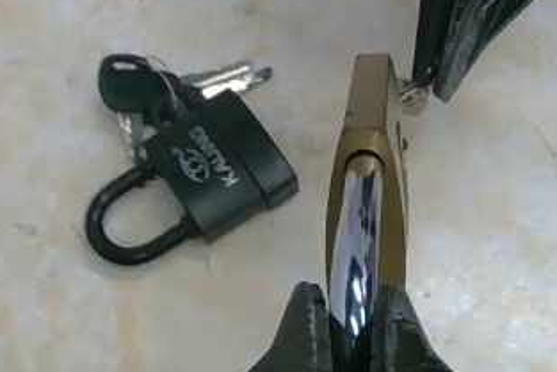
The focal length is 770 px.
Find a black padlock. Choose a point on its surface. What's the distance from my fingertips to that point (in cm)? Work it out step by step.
Where the fingertips would meet: at (357, 306), depth ≈ 14.9 cm
Black padlock: at (216, 161), depth ≈ 32.9 cm
Forward = object depth − fingertip depth = 32.9 − 14.9 = 18.0 cm
Right of the fingertips ≈ -6.0 cm
Down from the fingertips ≈ -3.9 cm
Distance = √(forward² + right² + down²) = √(18.0² + (-6.0)² + (-3.9)²) = 19.4 cm
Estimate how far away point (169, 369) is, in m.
0.317
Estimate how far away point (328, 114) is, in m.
0.371
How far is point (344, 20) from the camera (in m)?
0.396
